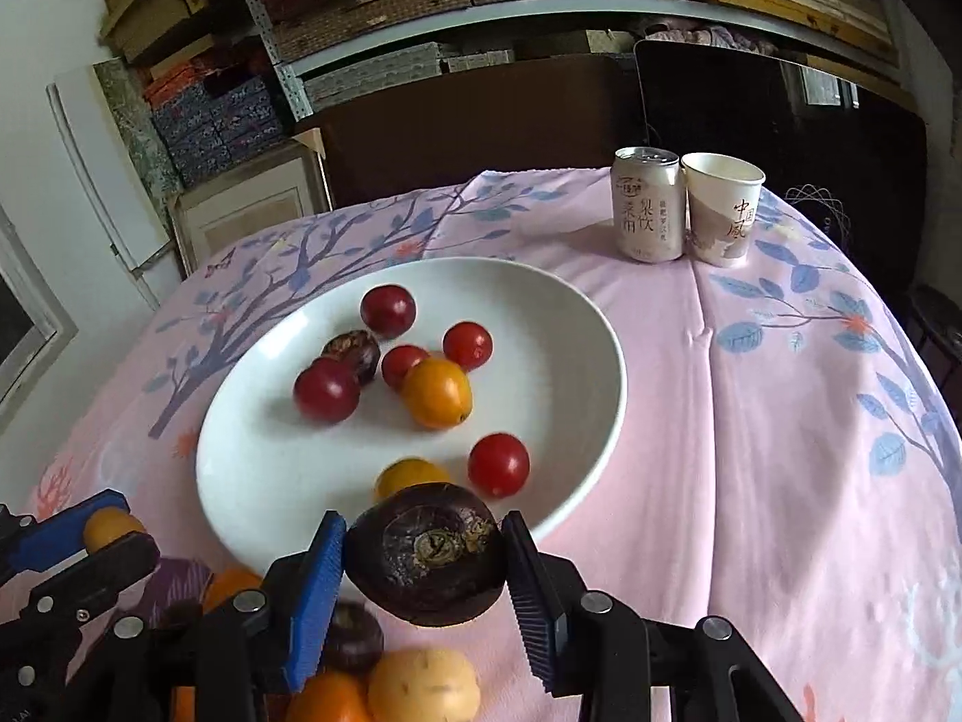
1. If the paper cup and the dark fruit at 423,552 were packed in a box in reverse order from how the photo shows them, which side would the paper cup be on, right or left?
Left
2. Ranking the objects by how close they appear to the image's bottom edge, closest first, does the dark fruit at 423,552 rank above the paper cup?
Yes
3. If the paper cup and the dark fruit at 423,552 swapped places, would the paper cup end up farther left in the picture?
Yes
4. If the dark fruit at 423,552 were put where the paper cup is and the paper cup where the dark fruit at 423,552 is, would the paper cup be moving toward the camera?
Yes
